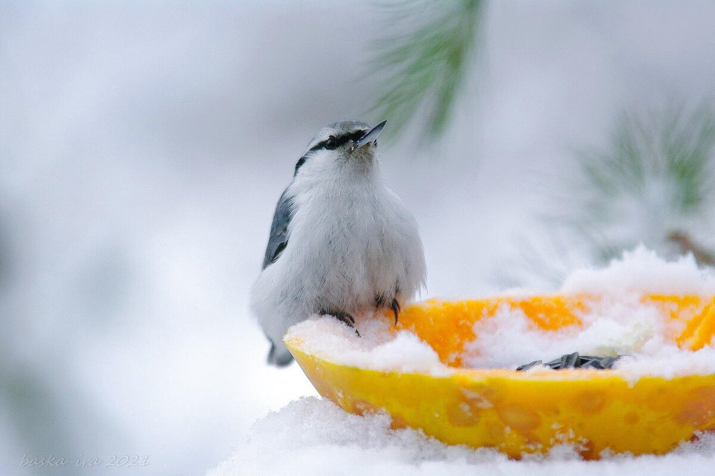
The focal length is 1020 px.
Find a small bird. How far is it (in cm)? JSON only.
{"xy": [336, 238], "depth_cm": 46.3}
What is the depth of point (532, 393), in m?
0.33
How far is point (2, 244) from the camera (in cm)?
56.1
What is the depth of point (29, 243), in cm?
56.4
